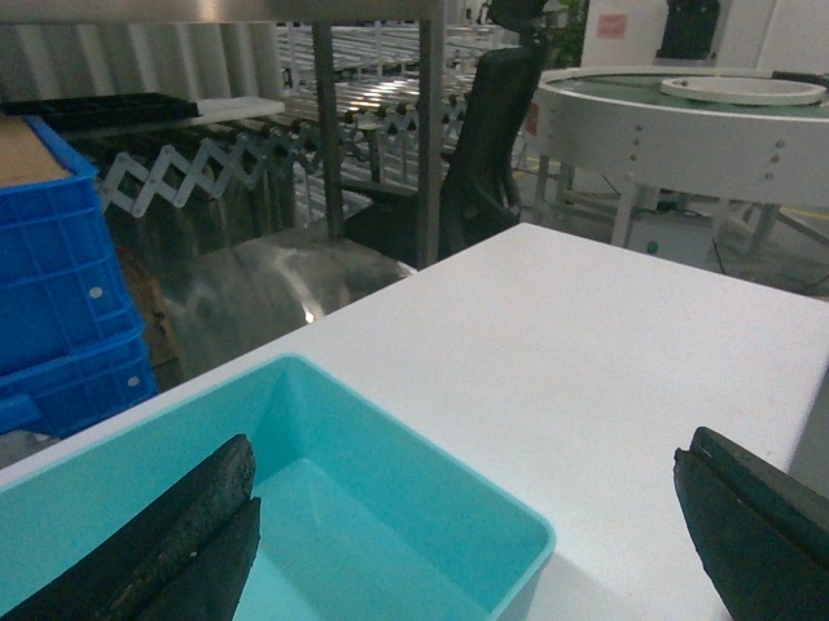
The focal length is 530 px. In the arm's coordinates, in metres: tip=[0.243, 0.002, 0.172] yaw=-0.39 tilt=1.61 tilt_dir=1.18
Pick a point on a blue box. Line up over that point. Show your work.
Blue box: pixel (389, 510)
Going straight down, the gripper lands: below the picture
Gap right in the picture ≈ -0.032 m
Gap up in the picture ≈ 0.187 m
Picture right, in the arm's axes = (cos(yaw), sin(yaw)) = (cos(-0.39), sin(-0.39)) = (0.925, -0.380)
Picture up, in the arm's axes = (-sin(yaw), cos(yaw)) = (0.380, 0.925)
Move = gap right × picture right + gap up × picture up = -0.032 × (0.925, -0.380) + 0.187 × (0.380, 0.925) = (0.041, 0.185) m
Target = tip + move = (0.243, 0.002) + (0.041, 0.185) = (0.284, 0.187) m
Length of the move = √(0.041² + 0.185²) = 0.189 m
Lined up before moving (within 0.02 m)? 0.189 ≥ 0.02, so no
